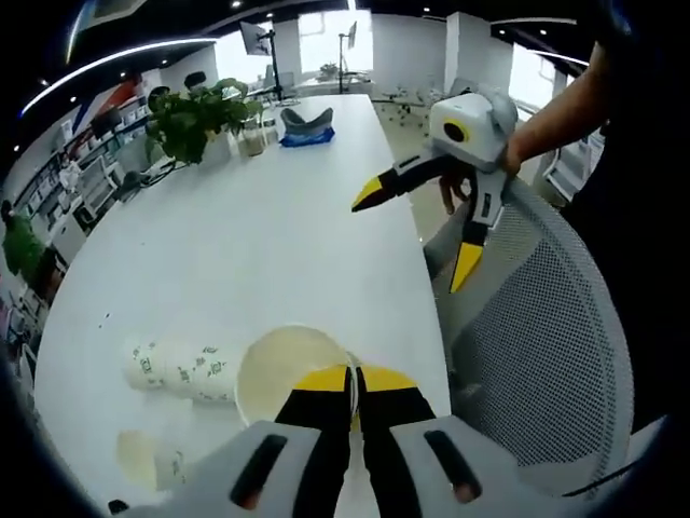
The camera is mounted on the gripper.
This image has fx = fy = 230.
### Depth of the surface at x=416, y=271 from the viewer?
Somewhere near 31.8 centimetres.

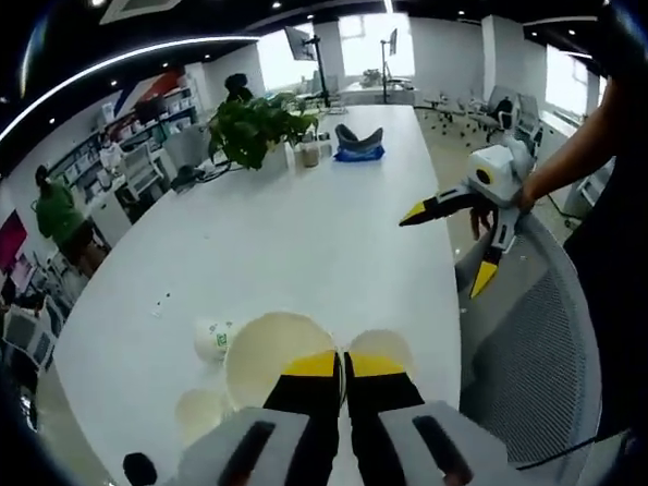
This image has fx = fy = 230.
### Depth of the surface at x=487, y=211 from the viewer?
Somewhere near 30.0 centimetres.

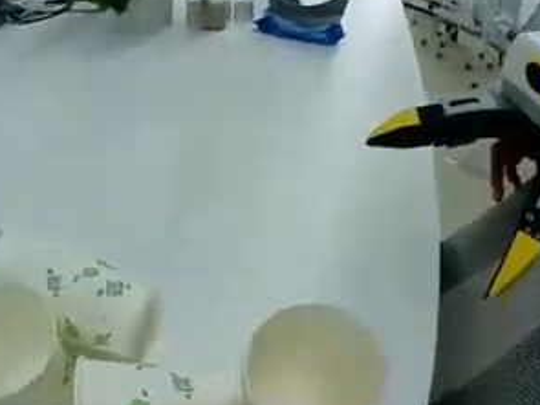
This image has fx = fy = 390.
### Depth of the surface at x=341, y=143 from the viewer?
Somewhere near 47.5 centimetres.

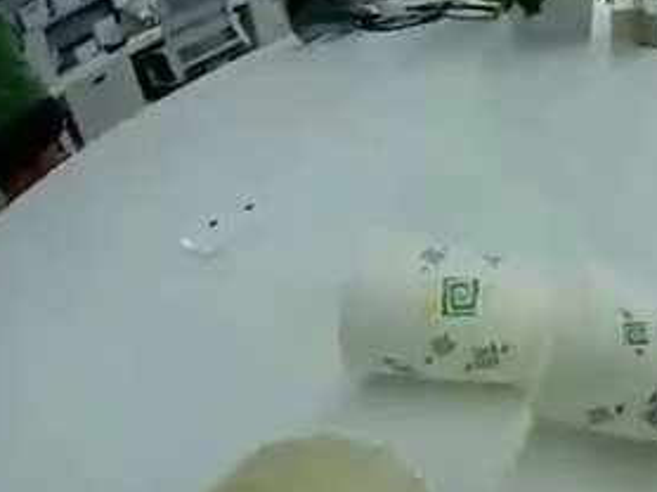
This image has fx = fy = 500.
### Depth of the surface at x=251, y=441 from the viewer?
Somewhere near 23.9 centimetres.

